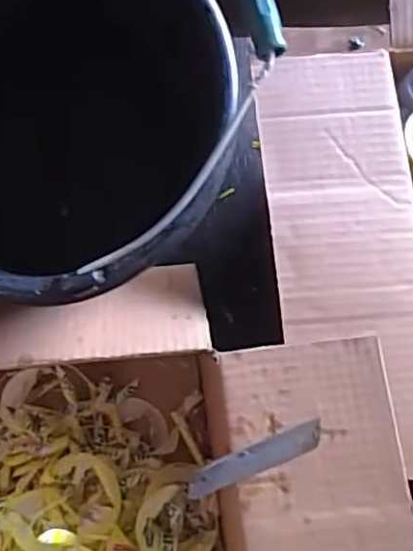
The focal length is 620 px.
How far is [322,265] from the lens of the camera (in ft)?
1.59

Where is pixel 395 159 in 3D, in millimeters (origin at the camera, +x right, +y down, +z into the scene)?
(150, -95, 504)

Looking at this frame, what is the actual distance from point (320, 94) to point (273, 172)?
79 millimetres

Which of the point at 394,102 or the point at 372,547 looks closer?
the point at 372,547

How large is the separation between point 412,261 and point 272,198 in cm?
11.5

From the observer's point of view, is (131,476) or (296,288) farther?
(131,476)

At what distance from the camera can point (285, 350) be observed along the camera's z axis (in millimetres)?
473

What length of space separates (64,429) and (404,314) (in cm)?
30.0

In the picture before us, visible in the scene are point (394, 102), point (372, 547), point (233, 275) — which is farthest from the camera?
point (233, 275)

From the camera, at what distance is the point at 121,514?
0.53 meters

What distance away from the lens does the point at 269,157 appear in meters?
0.49

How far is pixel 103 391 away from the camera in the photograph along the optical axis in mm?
572

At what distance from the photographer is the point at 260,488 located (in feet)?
1.52

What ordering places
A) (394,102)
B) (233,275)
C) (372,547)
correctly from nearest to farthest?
(372,547)
(394,102)
(233,275)

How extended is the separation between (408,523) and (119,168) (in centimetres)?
37.9

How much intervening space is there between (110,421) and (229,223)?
0.22 metres

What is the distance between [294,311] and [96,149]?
10.19 inches

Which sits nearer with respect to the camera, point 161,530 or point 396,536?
point 396,536

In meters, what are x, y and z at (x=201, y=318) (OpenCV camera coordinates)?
(-0.005, 0.031, 0.495)

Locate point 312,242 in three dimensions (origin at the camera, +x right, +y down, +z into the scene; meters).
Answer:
(0.080, -0.028, 0.486)

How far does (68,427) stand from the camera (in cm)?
55.8

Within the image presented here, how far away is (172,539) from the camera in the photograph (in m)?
0.53

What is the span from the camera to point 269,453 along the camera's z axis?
46.6 cm
